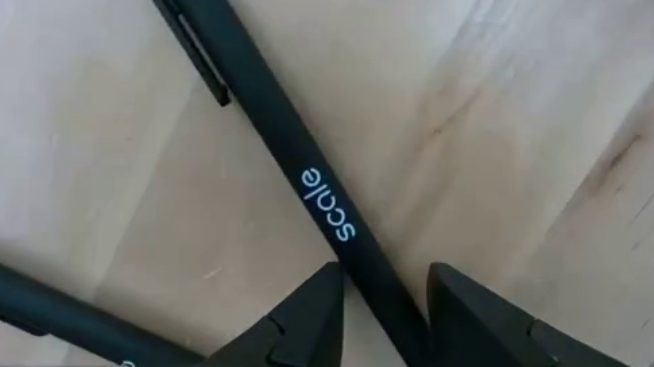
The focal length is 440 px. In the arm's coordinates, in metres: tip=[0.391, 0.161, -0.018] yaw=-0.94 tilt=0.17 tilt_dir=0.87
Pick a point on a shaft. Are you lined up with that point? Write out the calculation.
Shaft: at (378, 286)
Going straight down, the gripper lands at: (394, 285)
Offset right in the picture ~ -0.005 m
Offset up in the picture ~ 0.002 m
Picture right, in the arm's axes = (cos(yaw), sin(yaw)) = (cos(-0.94), sin(-0.94)) = (0.590, -0.808)
Picture up, in the arm's axes = (-sin(yaw), cos(yaw)) = (0.808, 0.590)
Move = offset right * picture right + offset up * picture up = -0.005 * (0.590, -0.808) + 0.002 * (0.808, 0.590) = (-0.001, 0.005) m
Target = tip + move = (0.391, 0.161) + (-0.001, 0.005) = (0.390, 0.166) m
Distance to move = sqrt((-0.001)**2 + 0.005**2) = 0.005 m
Lined up (within 0.02 m)? 0.005 < 0.02, so yes
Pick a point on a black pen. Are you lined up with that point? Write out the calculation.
Black pen: at (325, 205)
Going straight down, the gripper lands at: (394, 285)
Offset right in the picture ~ -0.016 m
Offset up in the picture ~ 0.022 m
Picture right, in the arm's axes = (cos(yaw), sin(yaw)) = (cos(-0.94), sin(-0.94)) = (0.590, -0.808)
Picture up, in the arm's axes = (-sin(yaw), cos(yaw)) = (0.808, 0.590)
Move = offset right * picture right + offset up * picture up = -0.016 * (0.590, -0.808) + 0.022 * (0.808, 0.590) = (0.008, 0.026) m
Target = tip + move = (0.391, 0.161) + (0.008, 0.026) = (0.399, 0.187) m
Distance to move = sqrt(0.008**2 + 0.026**2) = 0.027 m
Lined up (within 0.02 m)? 0.027 >= 0.02, so no
